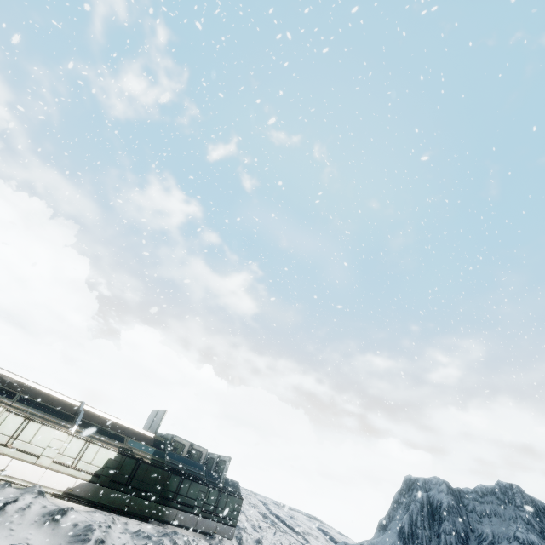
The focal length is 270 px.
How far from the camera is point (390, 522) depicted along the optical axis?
1202 inches

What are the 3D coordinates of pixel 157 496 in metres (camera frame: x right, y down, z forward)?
(-7.78, 15.18, 18.50)

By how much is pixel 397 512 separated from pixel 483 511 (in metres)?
8.67

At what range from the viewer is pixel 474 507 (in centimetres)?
2689

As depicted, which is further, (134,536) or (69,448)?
(69,448)

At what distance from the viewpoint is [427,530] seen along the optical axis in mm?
25516

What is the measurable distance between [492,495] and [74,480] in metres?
37.0

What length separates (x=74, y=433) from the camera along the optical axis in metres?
17.0

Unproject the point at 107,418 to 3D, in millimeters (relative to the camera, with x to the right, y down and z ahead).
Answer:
(-12339, 10936, 20406)

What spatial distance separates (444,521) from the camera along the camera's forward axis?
25.6 metres

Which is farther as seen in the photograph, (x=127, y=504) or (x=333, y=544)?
(x=333, y=544)

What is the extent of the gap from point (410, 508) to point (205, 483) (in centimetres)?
2189

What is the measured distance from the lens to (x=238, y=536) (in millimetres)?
22422

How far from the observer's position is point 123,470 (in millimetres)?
17734

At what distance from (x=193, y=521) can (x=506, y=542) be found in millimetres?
23952

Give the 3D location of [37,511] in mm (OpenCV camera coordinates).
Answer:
(-10594, 10786, 12305)

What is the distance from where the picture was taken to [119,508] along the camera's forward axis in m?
17.0

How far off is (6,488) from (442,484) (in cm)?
3674

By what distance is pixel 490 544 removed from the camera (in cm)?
2319

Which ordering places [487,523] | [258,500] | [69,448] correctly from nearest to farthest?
[69,448] < [487,523] < [258,500]

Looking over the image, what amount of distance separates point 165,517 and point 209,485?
3.43 m

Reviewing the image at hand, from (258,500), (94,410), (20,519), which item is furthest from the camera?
(258,500)
